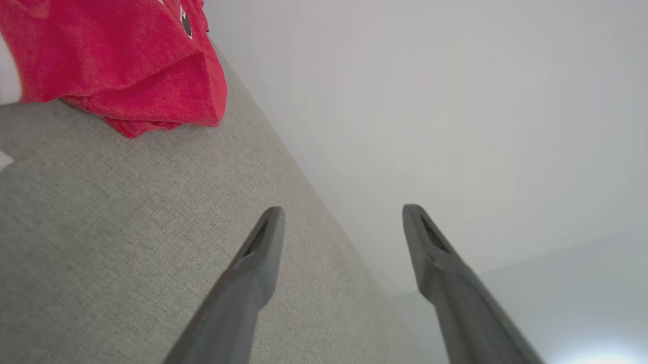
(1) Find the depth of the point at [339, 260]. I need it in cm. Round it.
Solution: About 41 cm.
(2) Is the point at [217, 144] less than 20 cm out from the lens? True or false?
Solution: false
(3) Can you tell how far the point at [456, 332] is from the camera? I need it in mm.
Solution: Estimated at 65 mm.
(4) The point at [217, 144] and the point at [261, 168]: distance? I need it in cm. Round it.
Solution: Roughly 6 cm in a straight line.
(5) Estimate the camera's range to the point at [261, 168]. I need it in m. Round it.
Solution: Approximately 0.32 m.
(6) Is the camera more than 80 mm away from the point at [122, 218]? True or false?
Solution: true
